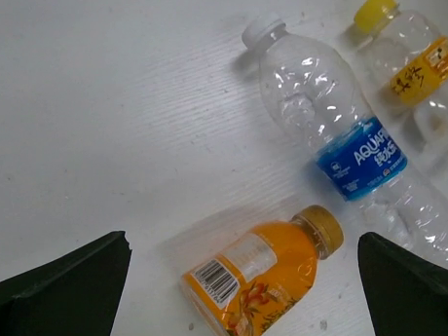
distance from the surface at (x=33, y=304) to the yellow-capped bottle @ (x=430, y=81) is roughly 292 millimetres
From the look of it, the yellow-capped bottle @ (x=430, y=81) is 280 millimetres from the camera.
Measured from the camera, the farther of the orange-filled bottle @ (x=259, y=279) and the surface at (x=33, y=304) is the orange-filled bottle @ (x=259, y=279).
The surface at (x=259, y=59) lies at roughly 288 millimetres from the camera.
The image puts the surface at (x=138, y=284) at a depth of 289 millimetres.
